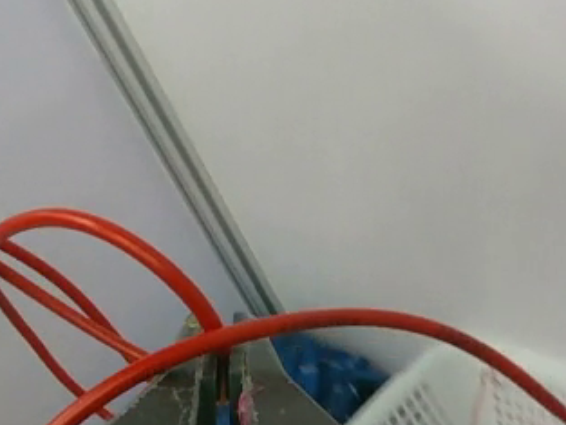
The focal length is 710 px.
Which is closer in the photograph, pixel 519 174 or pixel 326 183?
pixel 519 174

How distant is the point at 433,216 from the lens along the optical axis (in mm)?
539

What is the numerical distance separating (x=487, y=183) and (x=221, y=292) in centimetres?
42.6

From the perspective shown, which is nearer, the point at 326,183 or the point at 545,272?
the point at 545,272

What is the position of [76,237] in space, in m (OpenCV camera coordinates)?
(-0.210, 0.026, 0.709)

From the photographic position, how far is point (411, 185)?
1.758 ft

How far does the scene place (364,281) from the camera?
67.6cm

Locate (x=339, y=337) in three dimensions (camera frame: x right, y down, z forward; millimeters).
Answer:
(61, 137, 777)

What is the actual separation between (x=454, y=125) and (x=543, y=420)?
0.259 meters

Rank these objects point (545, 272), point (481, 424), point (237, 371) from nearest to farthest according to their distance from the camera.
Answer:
point (237, 371) → point (545, 272) → point (481, 424)

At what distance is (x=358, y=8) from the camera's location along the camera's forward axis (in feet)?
1.502

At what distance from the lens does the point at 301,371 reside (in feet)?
2.301

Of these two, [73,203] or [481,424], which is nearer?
[481,424]

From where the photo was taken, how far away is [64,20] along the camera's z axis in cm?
67.1

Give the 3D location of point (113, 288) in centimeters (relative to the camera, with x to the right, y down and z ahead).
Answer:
(-18.1, 8.1, 74.2)

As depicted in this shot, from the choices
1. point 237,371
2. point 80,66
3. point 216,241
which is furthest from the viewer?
point 216,241

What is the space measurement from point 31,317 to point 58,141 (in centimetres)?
17.7

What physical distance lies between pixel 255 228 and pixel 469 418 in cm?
29.4

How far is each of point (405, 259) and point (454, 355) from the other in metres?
0.090

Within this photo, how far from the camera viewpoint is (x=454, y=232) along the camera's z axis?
0.534 metres

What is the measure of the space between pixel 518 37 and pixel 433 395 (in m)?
0.326

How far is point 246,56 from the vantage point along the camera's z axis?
0.579 meters

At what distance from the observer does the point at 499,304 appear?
1.807 ft
